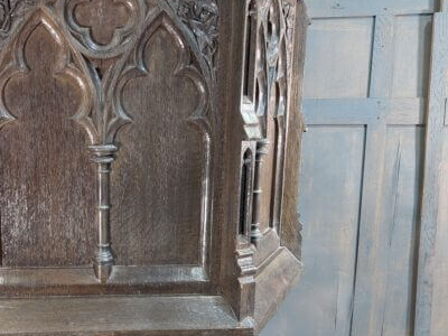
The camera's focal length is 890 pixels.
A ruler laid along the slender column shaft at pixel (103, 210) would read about 0.3 metres.
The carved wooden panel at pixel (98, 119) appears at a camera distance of 2.0 metres.
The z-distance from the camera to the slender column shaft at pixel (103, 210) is 2.0 metres.
